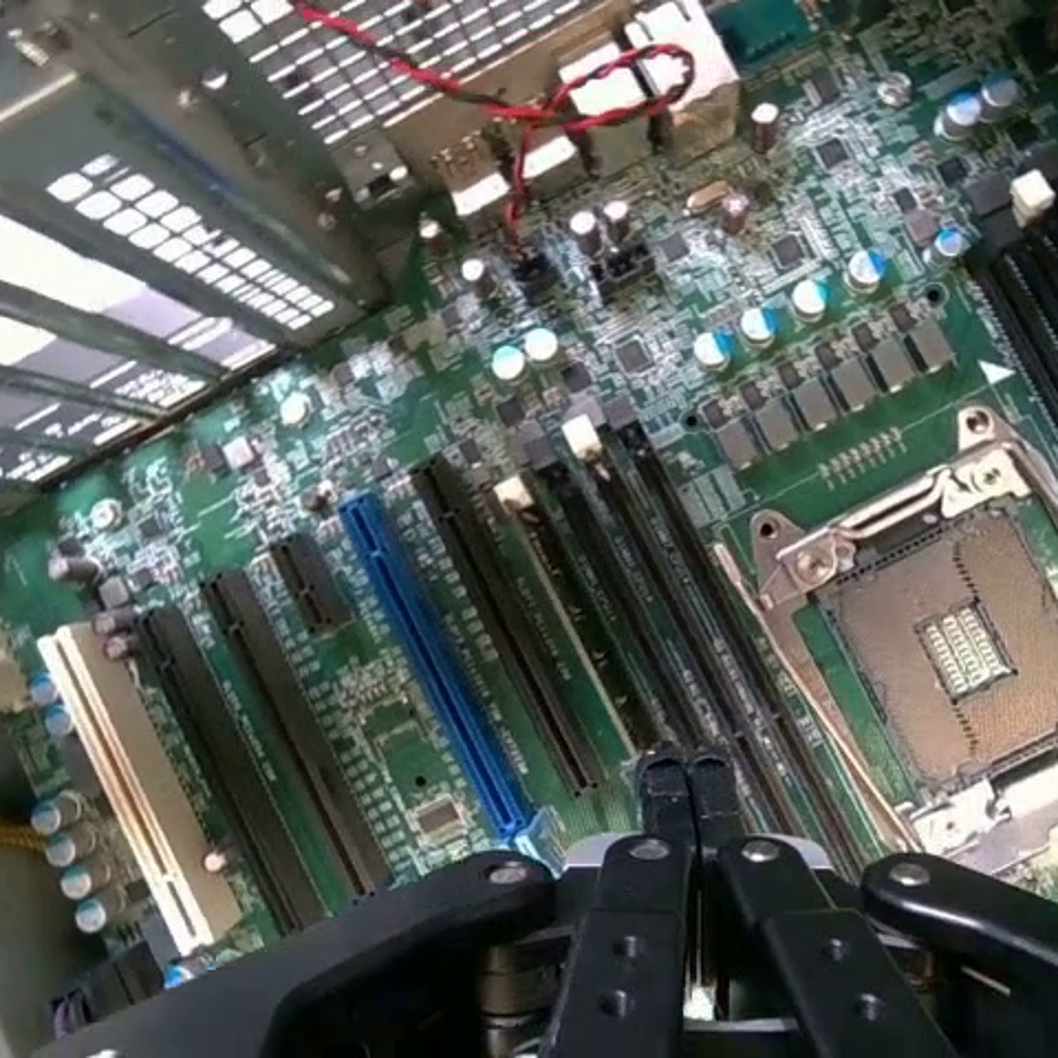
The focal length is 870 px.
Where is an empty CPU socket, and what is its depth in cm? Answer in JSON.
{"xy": [973, 640], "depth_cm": 20.8}
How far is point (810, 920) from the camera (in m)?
0.091
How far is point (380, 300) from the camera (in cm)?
22.0
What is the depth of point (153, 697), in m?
0.225
